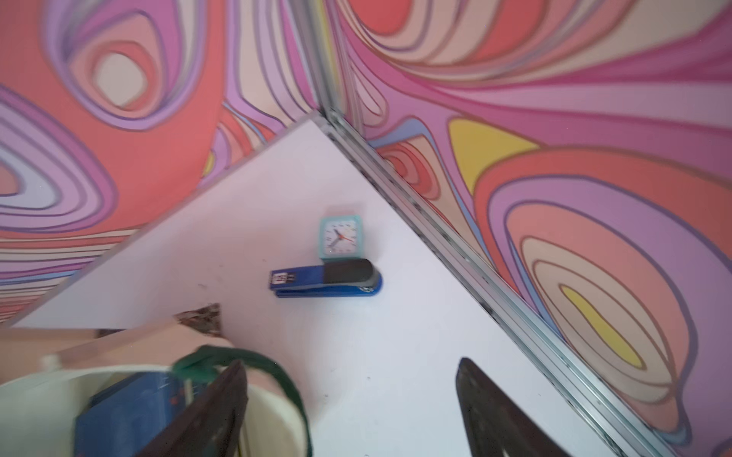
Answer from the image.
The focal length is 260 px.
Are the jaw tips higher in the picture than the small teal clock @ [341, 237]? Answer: No.
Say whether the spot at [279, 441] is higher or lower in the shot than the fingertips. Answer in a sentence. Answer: In the shot, the spot at [279, 441] appears lower than the fingertips.
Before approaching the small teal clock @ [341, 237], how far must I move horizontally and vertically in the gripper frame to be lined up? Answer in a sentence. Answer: To line the gripper up with the small teal clock @ [341, 237] in its own frame, it should move 2.3 cm to the left and 9.1 cm down.
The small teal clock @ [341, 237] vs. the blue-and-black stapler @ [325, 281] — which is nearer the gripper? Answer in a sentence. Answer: The blue-and-black stapler is closer.
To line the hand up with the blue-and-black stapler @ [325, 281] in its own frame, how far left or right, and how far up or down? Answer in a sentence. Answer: Move 4.0 cm to the left and 11.0 cm down.
